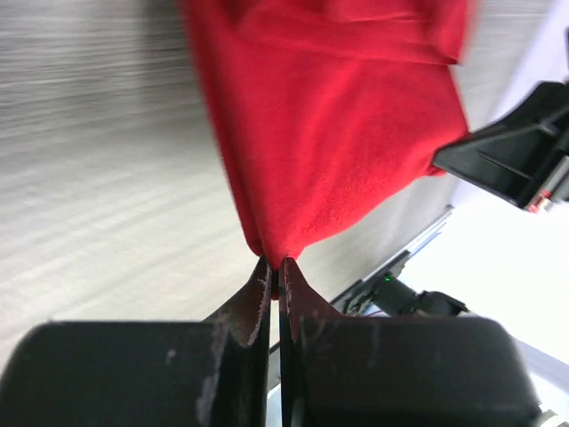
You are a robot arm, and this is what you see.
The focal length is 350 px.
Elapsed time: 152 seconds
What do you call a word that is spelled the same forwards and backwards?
A word that reads the same in both directions is called a palindrome.

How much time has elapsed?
152 seconds

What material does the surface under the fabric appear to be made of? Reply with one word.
Wood

What distance separates the spot at pixel (448, 229) from the camera, in inches?
33.1

What distance is the red cloth located at (339, 142) from the camera at, in inches?
7.6

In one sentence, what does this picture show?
It shows a black gripper holding the edge of a red cloth over a light greyish surface, with more black mechanical parts on the right.

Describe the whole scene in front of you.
A piece of red cloth is pinched at its lower edge between the dark fingers of my gripper, above a pale grey surface with a wood-like grain. To the right, other black mechanical parts can be seen, one of them touching the cloth. Beyond the edge of the surface there is a plain, whitish area.

So how far away from us is the spot at pixel (383, 186) in this picture, in inches?
8.8

